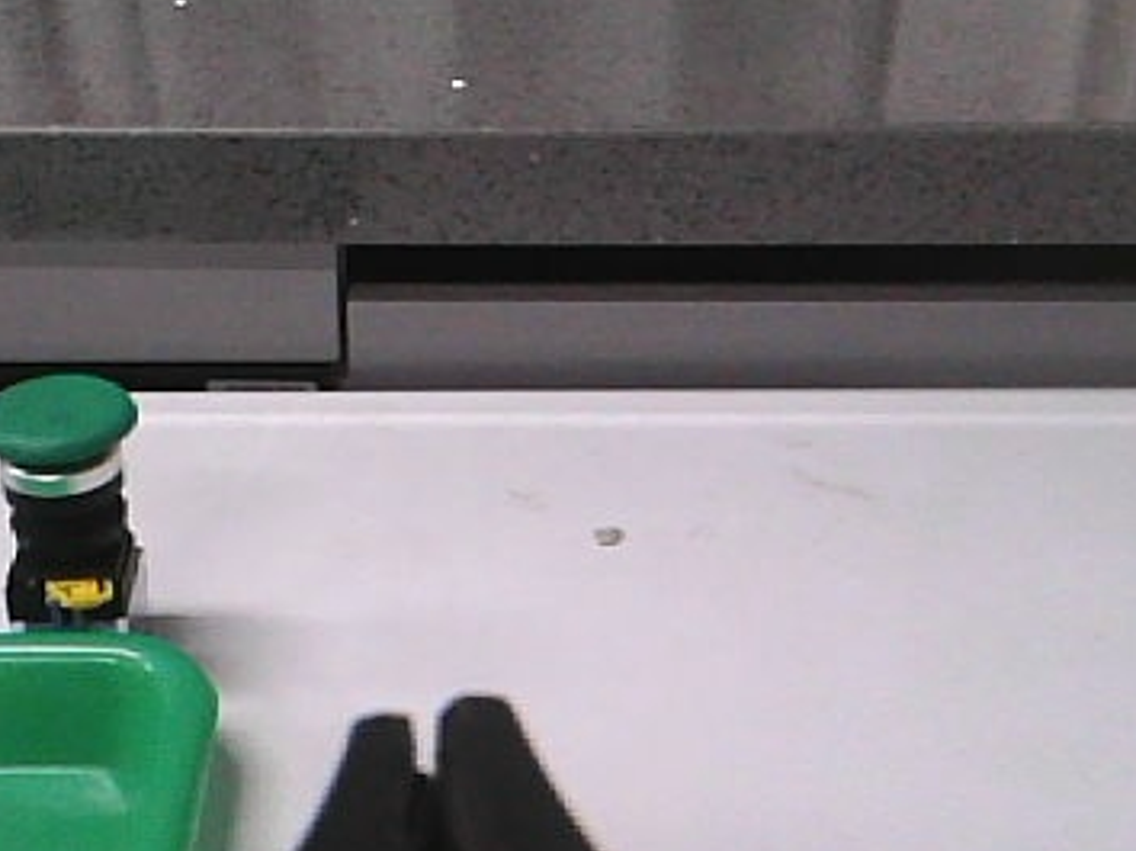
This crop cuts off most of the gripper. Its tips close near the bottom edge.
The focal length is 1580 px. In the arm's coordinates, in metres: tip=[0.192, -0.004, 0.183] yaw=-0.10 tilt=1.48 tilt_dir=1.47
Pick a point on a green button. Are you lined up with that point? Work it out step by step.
Green button: pixel (52, 422)
Spot straight below the gripper: below the picture
Error right in the picture ≈ -0.094 m
Error up in the picture ≈ 0.249 m
Picture right, in the arm's axes = (cos(yaw), sin(yaw)) = (cos(-0.10), sin(-0.10)) = (0.995, -0.100)
Picture up, in the arm's axes = (-sin(yaw), cos(yaw)) = (0.100, 0.995)
Move = error right · picture right + error up · picture up = -0.094 · (0.995, -0.100) + 0.249 · (0.100, 0.995) = (-0.069, 0.257) m
Goal = tip + move = (0.192, -0.004) + (-0.069, 0.257) = (0.123, 0.253) m
Length of the move = √((-0.069)² + 0.257²) = 0.266 m
Lined up (within 0.02 m)? 0.266 ≥ 0.02, so no
